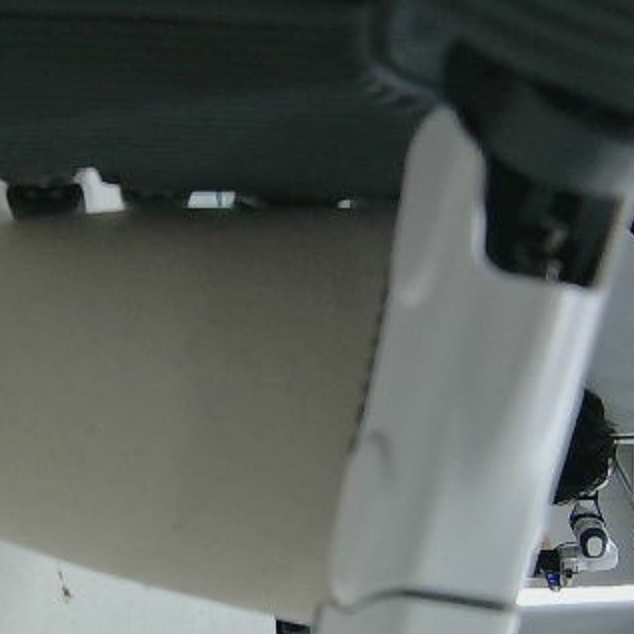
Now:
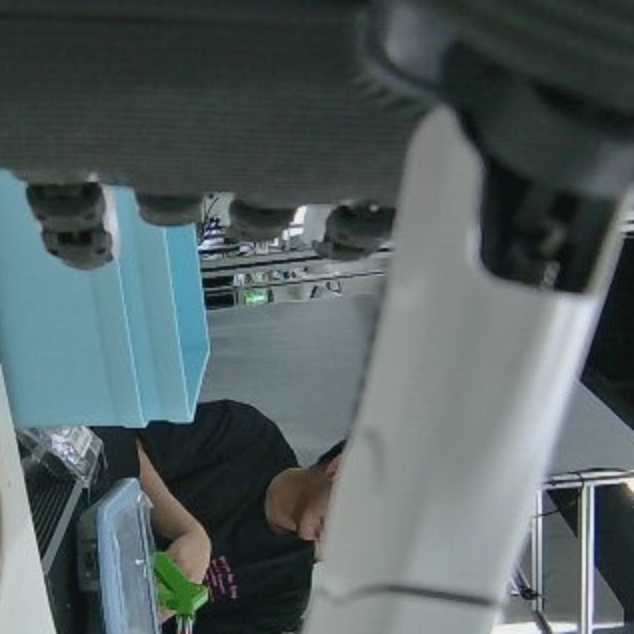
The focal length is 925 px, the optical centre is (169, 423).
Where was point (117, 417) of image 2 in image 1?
hidden
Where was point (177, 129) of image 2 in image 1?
on the gripper
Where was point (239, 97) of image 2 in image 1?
on the gripper
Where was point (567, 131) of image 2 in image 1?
on the gripper
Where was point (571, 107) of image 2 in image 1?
on the gripper
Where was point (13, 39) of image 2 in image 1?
on the gripper
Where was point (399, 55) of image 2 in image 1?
on the gripper
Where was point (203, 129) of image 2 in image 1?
on the gripper
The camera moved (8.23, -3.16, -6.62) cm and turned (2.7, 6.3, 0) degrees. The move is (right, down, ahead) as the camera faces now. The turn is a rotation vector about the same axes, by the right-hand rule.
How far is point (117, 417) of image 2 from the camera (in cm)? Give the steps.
In image 1: hidden, so can't triangulate
Depth ≈ 61.9 cm
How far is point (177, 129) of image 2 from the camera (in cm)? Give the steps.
In image 1: it moves with the camera, so can't triangulate
Depth ≈ 8.7 cm
